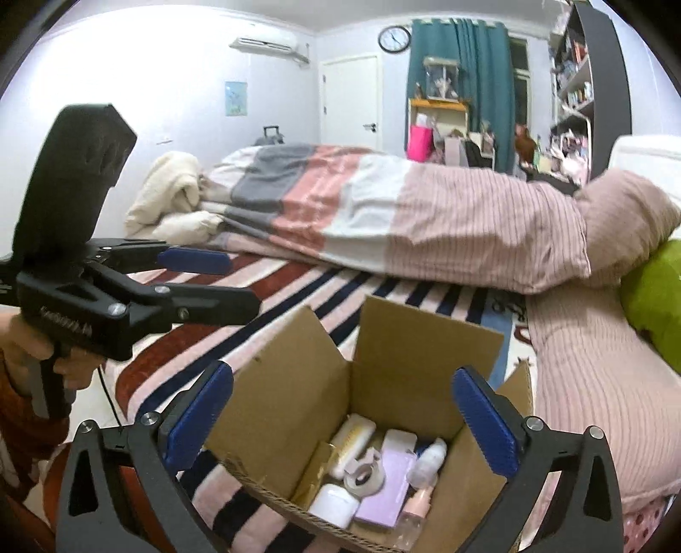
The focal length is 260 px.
Operator: What's the z-distance of the tape roll seen at (366, 472) from the camera? Roughly is fine.
Robot: 213 mm.
Operator: Would you say the spot at (451, 136) lies more than 1000 mm from where the camera is?
Robot: Yes.
Operator: What's the camera depth reading for the cream bottle seen at (351, 440)? Roughly is fine.
Robot: 255 mm.
Operator: Taking depth into account, what's the distance between the pump bottle seen at (428, 462) and the cream bottle seen at (351, 440)? Roughly is fine.
Robot: 88 mm.
Operator: Determine whether the pump bottle seen at (428, 462) is located at a distance greater than 430 mm from the camera.
Robot: No.
